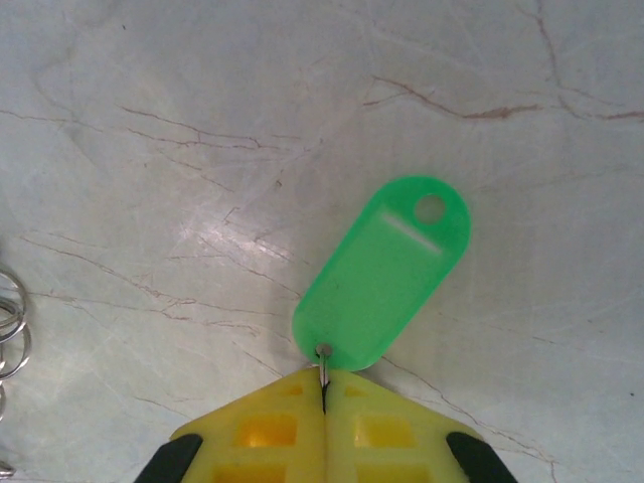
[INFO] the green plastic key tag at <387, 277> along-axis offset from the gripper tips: 0.2 in
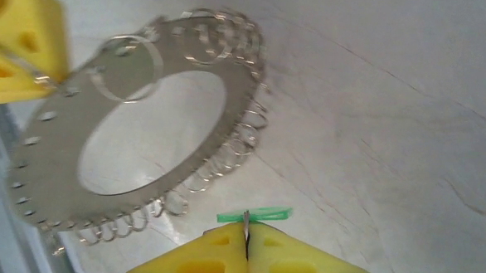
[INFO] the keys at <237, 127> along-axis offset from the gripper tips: 5.3 in
